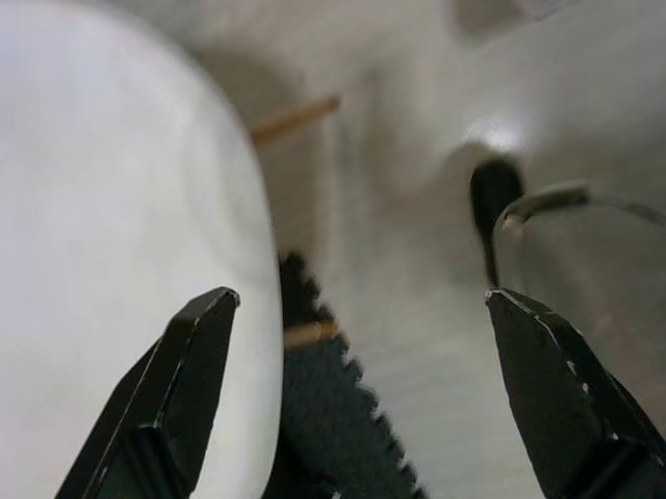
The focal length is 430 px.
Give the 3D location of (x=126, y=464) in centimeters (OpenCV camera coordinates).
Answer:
(-3.3, 3.4, 6.6)

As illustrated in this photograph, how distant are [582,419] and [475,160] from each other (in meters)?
0.547

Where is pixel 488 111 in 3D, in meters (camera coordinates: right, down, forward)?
(0.202, -0.181, 0.562)

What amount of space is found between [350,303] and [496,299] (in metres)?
0.573

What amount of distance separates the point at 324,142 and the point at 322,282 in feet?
0.714

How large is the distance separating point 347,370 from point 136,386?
2.280ft

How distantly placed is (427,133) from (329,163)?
0.148 meters

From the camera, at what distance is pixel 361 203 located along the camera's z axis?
0.633 metres

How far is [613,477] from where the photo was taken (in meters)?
0.070

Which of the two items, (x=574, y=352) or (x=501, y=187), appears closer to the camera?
(x=574, y=352)

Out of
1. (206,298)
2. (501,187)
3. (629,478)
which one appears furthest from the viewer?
(501,187)

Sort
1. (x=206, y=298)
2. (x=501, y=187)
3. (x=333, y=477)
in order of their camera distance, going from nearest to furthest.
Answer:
1. (x=206, y=298)
2. (x=501, y=187)
3. (x=333, y=477)

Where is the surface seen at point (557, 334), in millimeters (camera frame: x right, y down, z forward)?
(44, 17, 83)

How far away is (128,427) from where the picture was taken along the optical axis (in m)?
0.067

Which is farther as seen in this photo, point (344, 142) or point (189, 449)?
point (344, 142)

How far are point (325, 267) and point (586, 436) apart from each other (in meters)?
0.606

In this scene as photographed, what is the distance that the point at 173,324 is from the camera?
8.7 centimetres

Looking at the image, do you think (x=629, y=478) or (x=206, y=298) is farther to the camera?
(x=206, y=298)

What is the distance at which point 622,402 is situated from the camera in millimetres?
71

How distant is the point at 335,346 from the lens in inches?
28.59

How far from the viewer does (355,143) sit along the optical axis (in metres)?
0.620

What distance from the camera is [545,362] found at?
0.084m

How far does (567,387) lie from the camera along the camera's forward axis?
0.077 meters
